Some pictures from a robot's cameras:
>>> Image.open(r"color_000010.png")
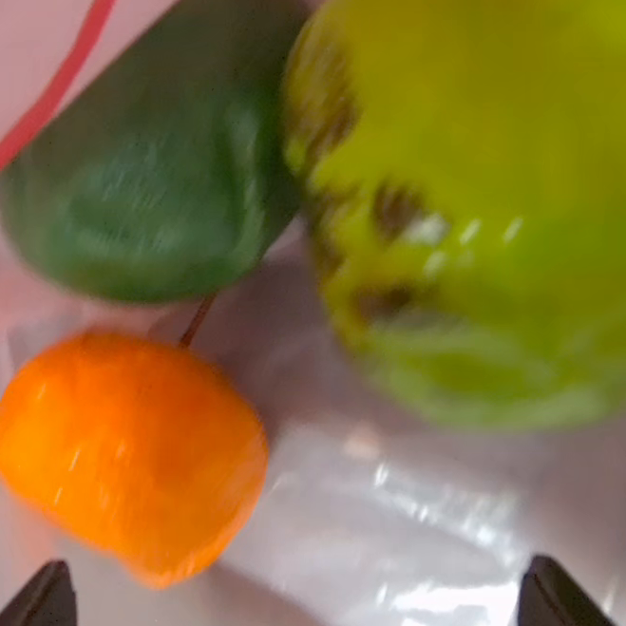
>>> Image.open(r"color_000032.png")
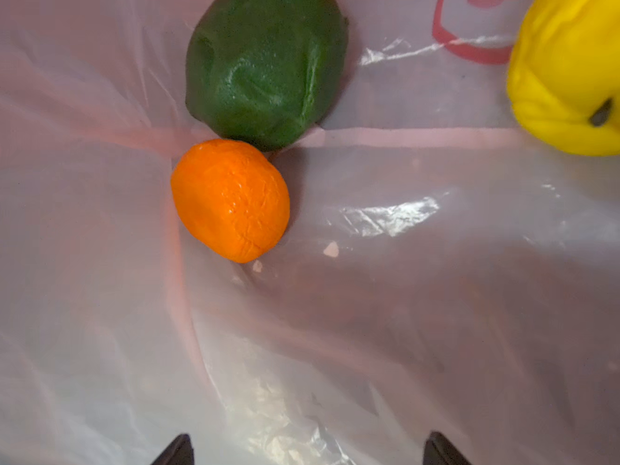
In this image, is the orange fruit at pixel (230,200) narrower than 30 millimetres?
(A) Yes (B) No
(B)
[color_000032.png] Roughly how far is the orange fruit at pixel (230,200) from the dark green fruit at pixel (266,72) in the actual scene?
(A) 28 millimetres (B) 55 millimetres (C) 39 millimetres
(B)
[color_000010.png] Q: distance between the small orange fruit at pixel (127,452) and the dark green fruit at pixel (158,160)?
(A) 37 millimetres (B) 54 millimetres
(B)
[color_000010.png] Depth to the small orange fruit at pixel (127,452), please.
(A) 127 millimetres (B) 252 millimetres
(A)
